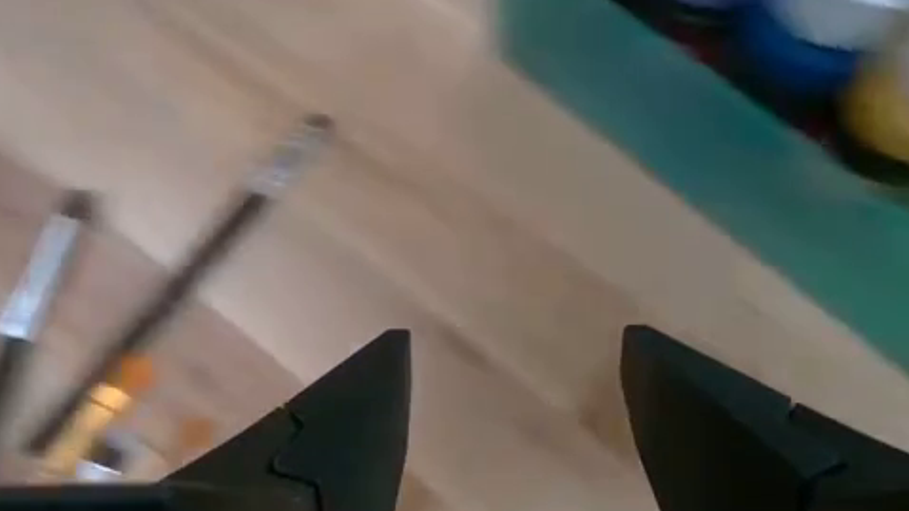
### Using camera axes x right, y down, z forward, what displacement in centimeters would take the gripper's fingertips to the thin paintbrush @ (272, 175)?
(-7.9, -4.2, 10.5)

